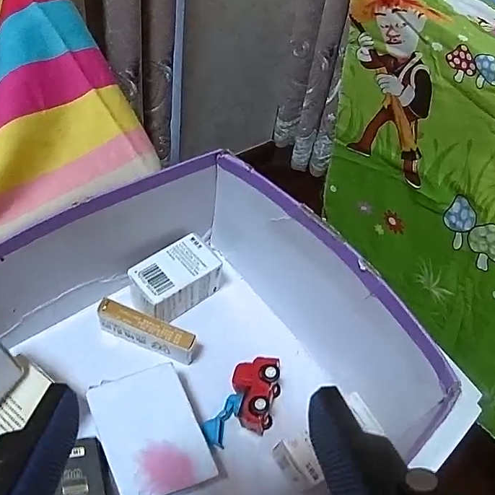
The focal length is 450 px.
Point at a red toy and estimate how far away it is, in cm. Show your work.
Location: (257, 380)
Edges: (256, 359), (256, 432)
Size in the image = 432 - 359 = 73 px
Physical size ≈ 5.3 cm
Distance from the camera = focal length · physical size / size in the image = 450 · 5.3 / 73 = 32.7 cm
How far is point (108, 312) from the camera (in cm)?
33.7
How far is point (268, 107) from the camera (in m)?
1.057
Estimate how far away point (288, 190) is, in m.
1.187
